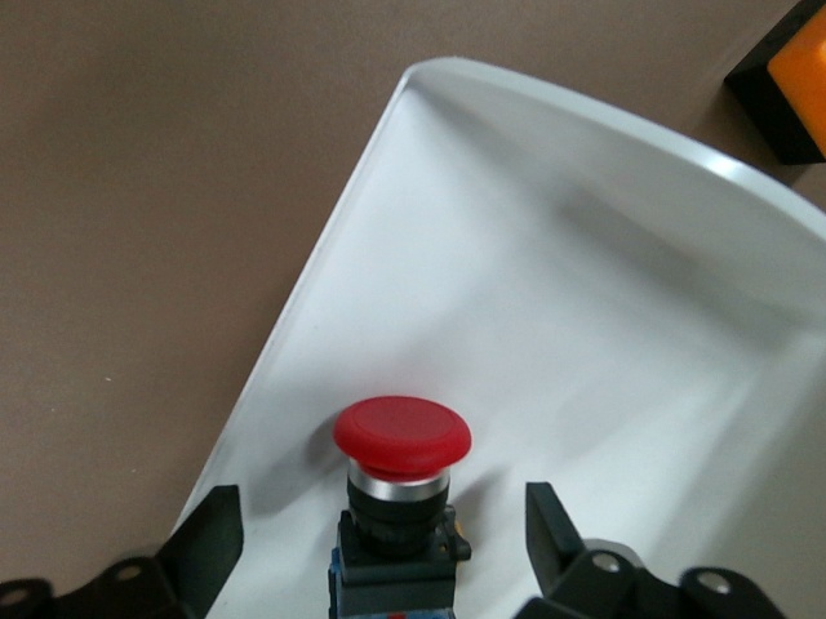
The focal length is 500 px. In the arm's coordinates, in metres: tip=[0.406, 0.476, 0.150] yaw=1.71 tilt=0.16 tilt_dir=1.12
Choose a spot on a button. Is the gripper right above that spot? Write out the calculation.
Button: at (402, 497)
Spot straight below the gripper: (383, 493)
Offset right in the image: about 0.004 m
Offset up in the image: about 0.012 m
Image right, in the arm's axes = (cos(yaw), sin(yaw)) = (cos(1.71), sin(1.71)) = (-0.139, 0.990)
Image up, in the arm's axes = (-sin(yaw), cos(yaw)) = (-0.990, -0.139)
Move = offset right * image right + offset up * image up = 0.004 * (-0.139, 0.990) + 0.012 * (-0.990, -0.139) = (-0.012, 0.002) m
Goal = tip + move = (0.406, 0.476) + (-0.012, 0.002) = (0.394, 0.478) m
Distance to move = sqrt((-0.012)^2 + 0.002^2) = 0.012 m
Lined up (within 0.02 m)? 0.012 < 0.02, so yes
